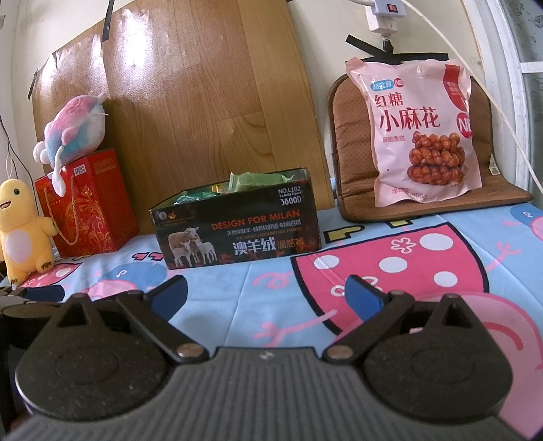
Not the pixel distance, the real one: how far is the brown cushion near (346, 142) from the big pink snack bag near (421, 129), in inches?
5.5 in
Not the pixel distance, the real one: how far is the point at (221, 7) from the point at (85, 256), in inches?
21.8 in
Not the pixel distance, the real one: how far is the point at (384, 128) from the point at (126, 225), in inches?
19.8 in
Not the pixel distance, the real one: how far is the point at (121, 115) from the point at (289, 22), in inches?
15.0 in
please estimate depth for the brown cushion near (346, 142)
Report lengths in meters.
0.405 m
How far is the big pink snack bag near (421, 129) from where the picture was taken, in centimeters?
29.1 cm
